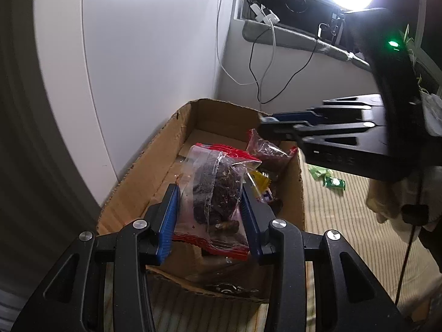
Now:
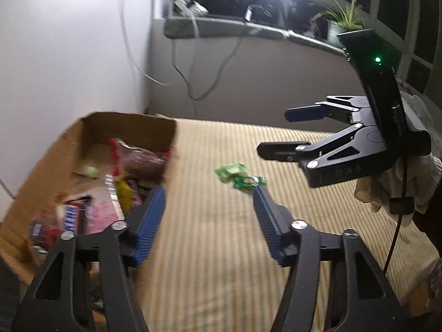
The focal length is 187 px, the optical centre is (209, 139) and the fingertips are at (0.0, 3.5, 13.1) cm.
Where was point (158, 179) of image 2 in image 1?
[283, 173]
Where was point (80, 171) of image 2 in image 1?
[184, 154]
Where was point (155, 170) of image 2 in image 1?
[281, 163]
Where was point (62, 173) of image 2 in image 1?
[170, 154]
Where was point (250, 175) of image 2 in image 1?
[333, 176]
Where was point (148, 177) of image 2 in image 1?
[274, 169]
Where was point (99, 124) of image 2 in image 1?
[206, 111]
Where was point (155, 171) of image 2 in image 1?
[282, 164]
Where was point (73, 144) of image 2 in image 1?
[181, 126]
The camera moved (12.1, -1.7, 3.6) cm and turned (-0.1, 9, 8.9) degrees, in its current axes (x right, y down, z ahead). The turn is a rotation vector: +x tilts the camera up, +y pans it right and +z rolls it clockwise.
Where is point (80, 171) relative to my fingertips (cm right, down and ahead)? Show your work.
In image 1: (184, 154)
Lens distortion: too large to triangulate
Depth ≈ 22.8 cm
Right of the camera ≈ -19.2 cm
Down from the camera ≈ 4.7 cm
From the fingertips = (right, down, depth) - fingertips = (-19.2, 4.7, 22.8) - (0.0, 3.5, 13.1) = (-19.2, 1.2, 9.7) cm
Between the fingers? no
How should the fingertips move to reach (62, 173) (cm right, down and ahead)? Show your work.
In image 1: (170, 154)
Lens distortion: too large to triangulate
Depth ≈ 20.4 cm
Right of the camera ≈ -21.0 cm
Down from the camera ≈ 4.8 cm
From the fingertips = (right, down, depth) - fingertips = (-21.0, 4.8, 20.4) - (0.0, 3.5, 13.1) = (-21.0, 1.3, 7.3) cm
Between the fingers? no
